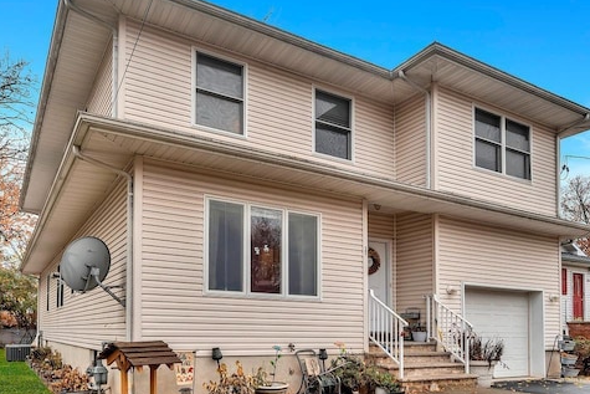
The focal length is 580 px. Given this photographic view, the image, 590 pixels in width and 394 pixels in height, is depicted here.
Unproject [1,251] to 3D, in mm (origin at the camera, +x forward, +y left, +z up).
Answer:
(28900, 14388, -2677)

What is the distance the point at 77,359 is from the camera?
453 inches

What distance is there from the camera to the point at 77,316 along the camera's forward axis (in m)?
12.1

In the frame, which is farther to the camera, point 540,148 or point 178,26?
point 540,148

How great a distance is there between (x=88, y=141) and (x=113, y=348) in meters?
2.58

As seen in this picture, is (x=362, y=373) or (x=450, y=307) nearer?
(x=362, y=373)

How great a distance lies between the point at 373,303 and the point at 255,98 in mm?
4173

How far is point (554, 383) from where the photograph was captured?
38.1 feet

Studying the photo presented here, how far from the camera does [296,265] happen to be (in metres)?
9.24

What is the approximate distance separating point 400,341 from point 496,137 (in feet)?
18.4

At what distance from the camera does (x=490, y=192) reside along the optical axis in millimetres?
12025

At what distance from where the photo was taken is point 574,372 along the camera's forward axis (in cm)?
1282

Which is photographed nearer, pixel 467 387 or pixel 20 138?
pixel 467 387

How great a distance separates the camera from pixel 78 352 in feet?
37.4

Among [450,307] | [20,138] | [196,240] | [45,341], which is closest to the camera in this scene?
[196,240]

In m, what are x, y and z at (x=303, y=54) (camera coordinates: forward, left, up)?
(10.06, -0.15, 2.50)

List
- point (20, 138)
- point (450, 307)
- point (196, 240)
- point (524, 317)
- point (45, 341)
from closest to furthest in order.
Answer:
point (196, 240)
point (450, 307)
point (524, 317)
point (45, 341)
point (20, 138)

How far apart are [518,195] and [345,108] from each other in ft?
14.6

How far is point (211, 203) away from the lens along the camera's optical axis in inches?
336

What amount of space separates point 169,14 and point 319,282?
4813 millimetres

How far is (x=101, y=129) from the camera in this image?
7.05 meters

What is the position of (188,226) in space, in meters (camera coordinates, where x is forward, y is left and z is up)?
(8.26, 1.51, -0.42)

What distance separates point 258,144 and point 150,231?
272 centimetres
